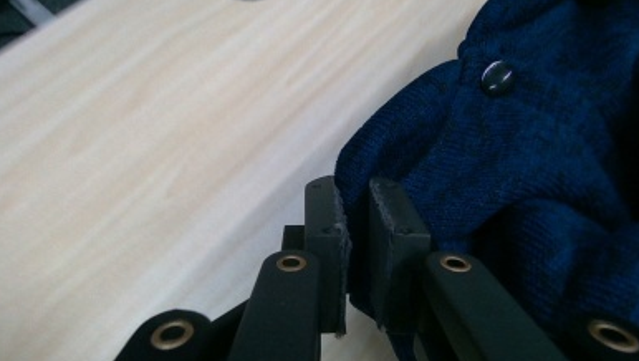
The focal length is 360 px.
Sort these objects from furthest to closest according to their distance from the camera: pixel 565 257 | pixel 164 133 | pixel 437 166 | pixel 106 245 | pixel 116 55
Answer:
1. pixel 116 55
2. pixel 164 133
3. pixel 106 245
4. pixel 437 166
5. pixel 565 257

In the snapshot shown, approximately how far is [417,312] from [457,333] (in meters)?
0.021

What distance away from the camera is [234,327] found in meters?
0.065

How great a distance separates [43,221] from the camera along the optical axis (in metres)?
0.201

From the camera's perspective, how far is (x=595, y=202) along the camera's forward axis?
0.366 ft

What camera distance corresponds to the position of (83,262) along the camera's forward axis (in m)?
0.190

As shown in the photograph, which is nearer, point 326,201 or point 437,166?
point 326,201

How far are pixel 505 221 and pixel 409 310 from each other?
0.150 ft

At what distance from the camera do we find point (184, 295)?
179 mm

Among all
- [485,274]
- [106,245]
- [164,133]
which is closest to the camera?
[485,274]

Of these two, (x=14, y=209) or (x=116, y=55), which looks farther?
(x=116, y=55)

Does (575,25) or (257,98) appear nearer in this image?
(575,25)

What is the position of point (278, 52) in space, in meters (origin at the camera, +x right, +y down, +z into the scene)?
(-0.028, -0.088, 0.248)

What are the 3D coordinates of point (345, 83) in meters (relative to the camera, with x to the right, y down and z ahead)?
(0.017, -0.063, 0.233)

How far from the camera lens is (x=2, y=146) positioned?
22.5 centimetres

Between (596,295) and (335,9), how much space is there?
0.800ft

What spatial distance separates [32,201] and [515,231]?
247 millimetres

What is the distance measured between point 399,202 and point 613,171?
0.336 feet

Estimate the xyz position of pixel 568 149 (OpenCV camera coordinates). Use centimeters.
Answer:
(8.1, -1.0, 11.6)

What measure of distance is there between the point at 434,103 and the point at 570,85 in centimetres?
5.9

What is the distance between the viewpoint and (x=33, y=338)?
17.4cm

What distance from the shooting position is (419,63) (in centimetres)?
23.8

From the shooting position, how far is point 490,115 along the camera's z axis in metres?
0.123
